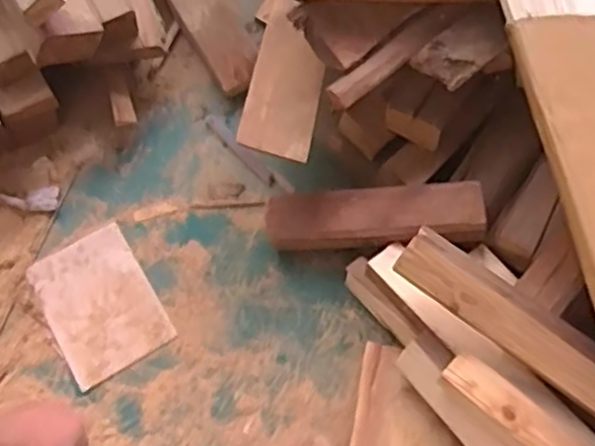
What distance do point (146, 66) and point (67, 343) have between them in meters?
0.67

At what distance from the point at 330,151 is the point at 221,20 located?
1.373ft

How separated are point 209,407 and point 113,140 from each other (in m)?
0.62

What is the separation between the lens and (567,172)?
1.03 m

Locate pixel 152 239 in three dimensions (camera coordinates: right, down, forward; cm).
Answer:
(-32.6, 3.2, 148.2)

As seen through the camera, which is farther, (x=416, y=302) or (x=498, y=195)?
(x=498, y=195)

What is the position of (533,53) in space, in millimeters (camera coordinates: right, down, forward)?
(368, -273, 1095)

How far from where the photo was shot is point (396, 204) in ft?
4.62

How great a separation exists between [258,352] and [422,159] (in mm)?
547

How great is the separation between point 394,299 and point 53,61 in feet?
2.71

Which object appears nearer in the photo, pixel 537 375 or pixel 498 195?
pixel 537 375

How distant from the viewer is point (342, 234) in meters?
1.41

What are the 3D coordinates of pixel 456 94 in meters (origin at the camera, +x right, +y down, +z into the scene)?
(0.323, -0.273, 1.427)

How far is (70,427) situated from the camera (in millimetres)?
658

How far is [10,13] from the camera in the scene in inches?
50.68

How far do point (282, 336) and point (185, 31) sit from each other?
768 millimetres

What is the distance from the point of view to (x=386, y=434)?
1339mm

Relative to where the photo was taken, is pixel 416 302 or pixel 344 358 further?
pixel 344 358

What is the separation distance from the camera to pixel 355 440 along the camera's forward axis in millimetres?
1334

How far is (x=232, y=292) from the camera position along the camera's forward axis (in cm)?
146.3

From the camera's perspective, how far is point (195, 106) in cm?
157.9
